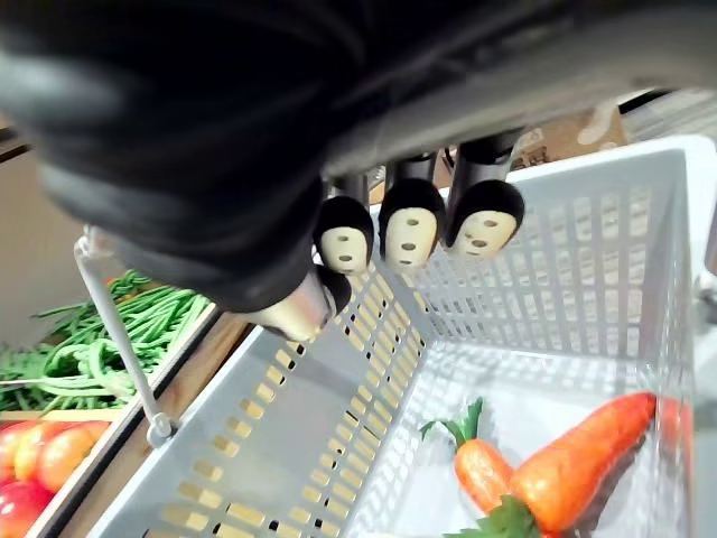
In this picture, how far from the camera is the spot at (329, 480), in centimetres? Leave out the unit.
28
Measure the straight-line distance from the spot at (329, 480) to the spot at (615, 268). Use centimetres. Leave out the unit.
27
Let me know the depth of the spot at (455, 248). Use centimetres. Leave out the unit.
11
